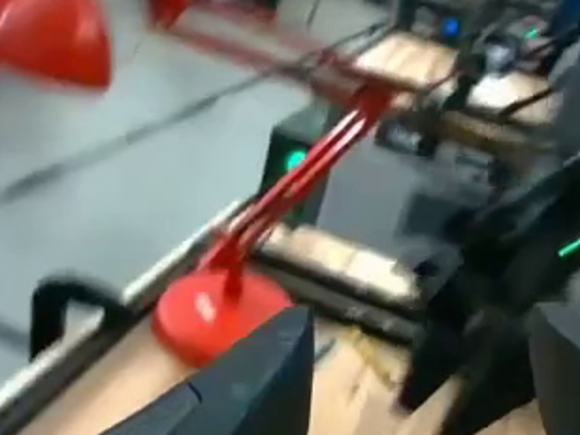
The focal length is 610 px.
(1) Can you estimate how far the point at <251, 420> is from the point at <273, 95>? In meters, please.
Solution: 4.26
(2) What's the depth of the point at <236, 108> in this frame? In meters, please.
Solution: 3.87
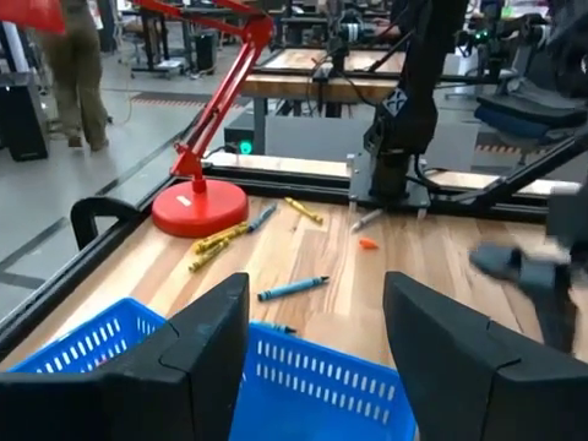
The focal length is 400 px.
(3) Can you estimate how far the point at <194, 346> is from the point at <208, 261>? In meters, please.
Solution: 0.46
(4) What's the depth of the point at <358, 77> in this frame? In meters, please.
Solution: 1.62
